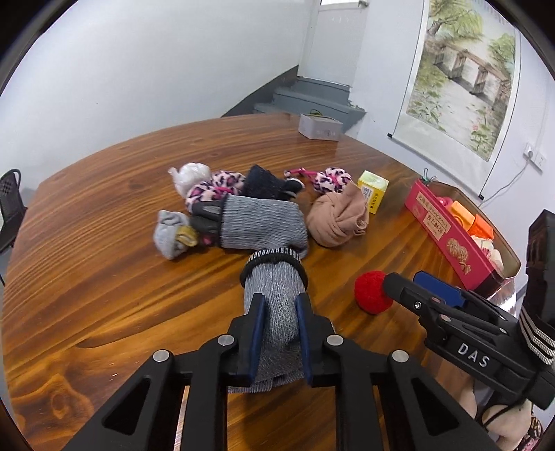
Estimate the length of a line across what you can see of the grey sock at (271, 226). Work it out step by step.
Physical size ≈ 8.1 cm
Opposite edges: (222, 220), (306, 231)
Size in the image = √((306 - 222)² + (231 - 220)²) = 85 px
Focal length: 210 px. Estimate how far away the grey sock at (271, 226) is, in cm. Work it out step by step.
Depth = focal length · physical size / size in the image = 210 · 8.1 / 85 = 20.0 cm
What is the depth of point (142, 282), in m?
0.18
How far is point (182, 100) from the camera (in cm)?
131.3
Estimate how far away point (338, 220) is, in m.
0.21
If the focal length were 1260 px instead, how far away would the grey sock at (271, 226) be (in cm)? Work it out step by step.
Depth = focal length · physical size / size in the image = 1260 · 8.1 / 85 = 120.1 cm
